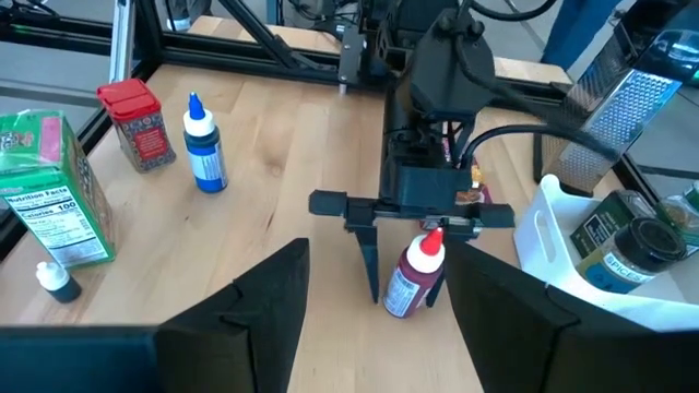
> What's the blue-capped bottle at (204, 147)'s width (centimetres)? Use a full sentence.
The width across the blue-capped bottle at (204, 147) works out to 3.3 cm.
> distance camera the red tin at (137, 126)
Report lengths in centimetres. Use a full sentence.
The camera is separated from the red tin at (137, 126) by 37.0 cm.
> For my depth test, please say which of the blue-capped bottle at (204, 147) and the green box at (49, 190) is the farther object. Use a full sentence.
Between the blue-capped bottle at (204, 147) and the green box at (49, 190), the object deeper in the scene is the blue-capped bottle.
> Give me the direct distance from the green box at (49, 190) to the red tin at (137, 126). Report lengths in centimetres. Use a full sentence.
The Euclidean distance from the green box at (49, 190) to the red tin at (137, 126) measures 13.3 cm.
